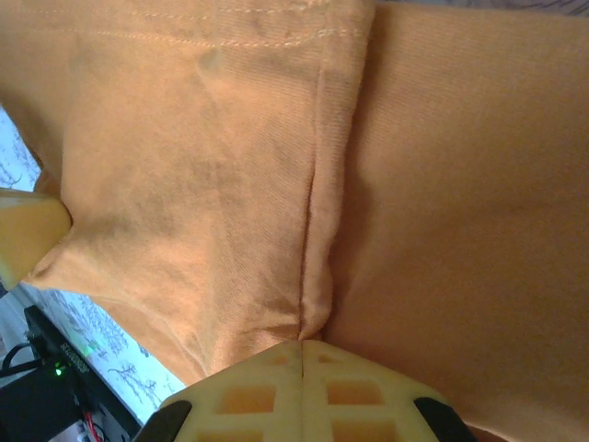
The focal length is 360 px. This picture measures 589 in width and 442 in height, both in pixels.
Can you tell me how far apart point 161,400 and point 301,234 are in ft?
0.69

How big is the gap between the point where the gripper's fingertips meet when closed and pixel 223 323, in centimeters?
2.6

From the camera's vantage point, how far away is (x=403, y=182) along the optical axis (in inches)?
3.21

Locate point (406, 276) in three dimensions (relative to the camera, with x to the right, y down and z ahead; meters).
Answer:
(0.027, 0.014, 0.089)

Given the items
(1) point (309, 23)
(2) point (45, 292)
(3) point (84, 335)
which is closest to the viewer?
(1) point (309, 23)

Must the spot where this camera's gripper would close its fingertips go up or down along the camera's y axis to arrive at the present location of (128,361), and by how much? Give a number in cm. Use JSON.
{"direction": "down", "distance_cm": 6.5}

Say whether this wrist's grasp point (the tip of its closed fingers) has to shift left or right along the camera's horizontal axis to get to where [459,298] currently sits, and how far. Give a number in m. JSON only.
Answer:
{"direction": "right", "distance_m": 0.036}

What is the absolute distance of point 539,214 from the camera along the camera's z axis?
0.07m

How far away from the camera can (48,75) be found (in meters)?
0.16

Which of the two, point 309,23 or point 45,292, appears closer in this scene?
point 309,23

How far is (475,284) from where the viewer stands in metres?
0.08

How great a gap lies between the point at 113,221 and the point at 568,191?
0.14 m

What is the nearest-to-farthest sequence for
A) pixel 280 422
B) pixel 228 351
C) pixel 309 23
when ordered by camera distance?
pixel 280 422 → pixel 309 23 → pixel 228 351

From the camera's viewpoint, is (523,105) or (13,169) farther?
(13,169)

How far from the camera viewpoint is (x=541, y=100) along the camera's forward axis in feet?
0.21

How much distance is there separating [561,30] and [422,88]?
0.95 inches

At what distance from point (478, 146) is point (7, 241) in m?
0.17

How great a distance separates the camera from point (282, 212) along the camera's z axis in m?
0.09

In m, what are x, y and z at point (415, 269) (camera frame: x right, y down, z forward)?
(0.029, 0.012, 0.087)

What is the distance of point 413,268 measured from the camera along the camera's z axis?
8.7 cm

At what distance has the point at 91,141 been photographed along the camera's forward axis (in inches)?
5.62

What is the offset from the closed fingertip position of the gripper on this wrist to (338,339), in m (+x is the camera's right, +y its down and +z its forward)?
(0.010, -0.002, 0.009)

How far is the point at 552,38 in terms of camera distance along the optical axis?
0.06 meters

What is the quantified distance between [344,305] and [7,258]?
134 mm

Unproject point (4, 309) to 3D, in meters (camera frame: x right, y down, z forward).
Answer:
(-0.387, 0.118, 0.470)

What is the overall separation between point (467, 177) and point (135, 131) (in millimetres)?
110
